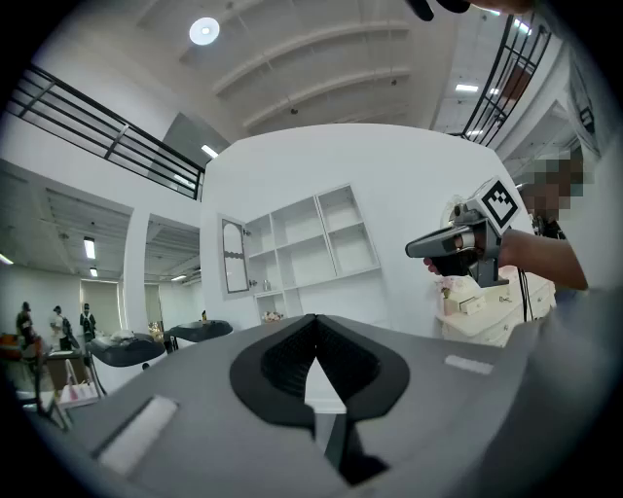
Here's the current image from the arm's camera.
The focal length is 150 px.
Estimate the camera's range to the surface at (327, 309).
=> Looks like 45.3 inches.
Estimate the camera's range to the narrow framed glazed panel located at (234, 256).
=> Looks like 40.2 inches.
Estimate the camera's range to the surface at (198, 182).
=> Looks like 79.2 inches.
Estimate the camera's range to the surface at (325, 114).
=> Looks like 118.1 inches.
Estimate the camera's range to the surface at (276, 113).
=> Looks like 127.7 inches.
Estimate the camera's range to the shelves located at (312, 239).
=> Looks like 42.6 inches.
